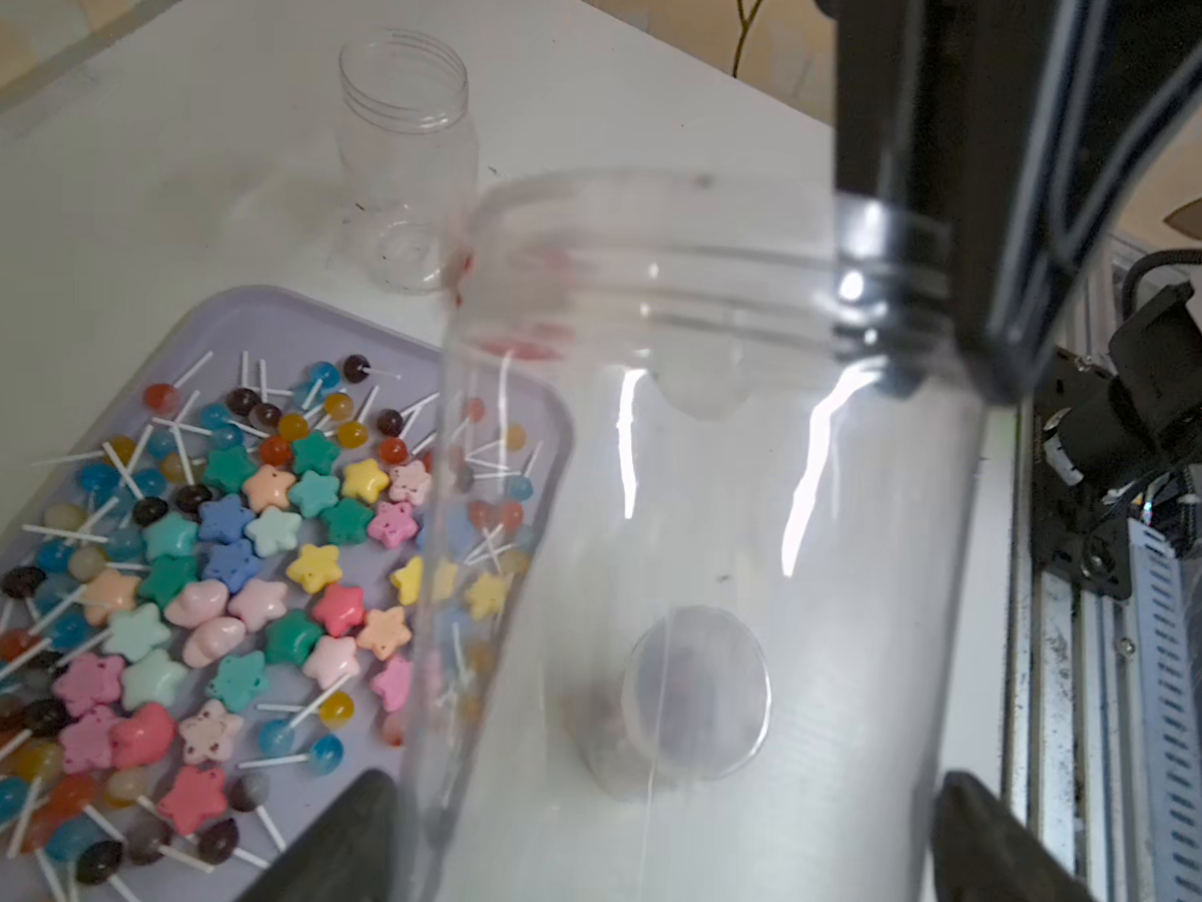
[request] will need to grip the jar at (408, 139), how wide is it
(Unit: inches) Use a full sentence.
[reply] The span of the jar at (408, 139) from edge to edge is 2.8 inches.
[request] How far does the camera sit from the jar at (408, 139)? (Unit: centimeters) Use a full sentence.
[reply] Looking through the camera, the jar at (408, 139) is about 34.3 centimeters away.
